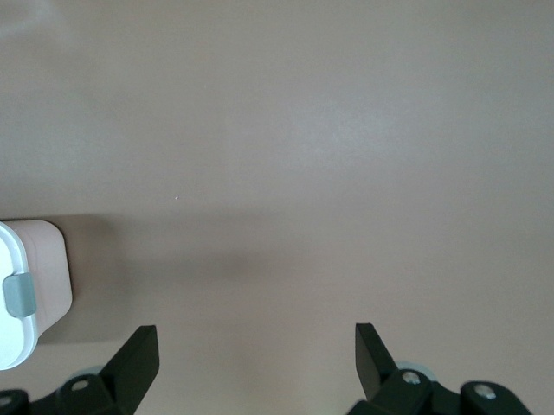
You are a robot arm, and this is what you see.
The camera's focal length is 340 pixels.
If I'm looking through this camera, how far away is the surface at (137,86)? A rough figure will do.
603 mm
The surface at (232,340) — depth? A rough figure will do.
660 mm
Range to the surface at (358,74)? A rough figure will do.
589 mm
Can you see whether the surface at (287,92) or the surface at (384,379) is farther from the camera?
the surface at (287,92)
